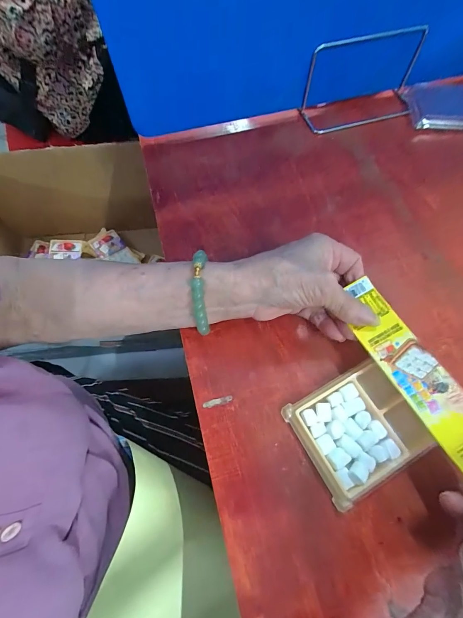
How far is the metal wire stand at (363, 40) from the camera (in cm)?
37.2
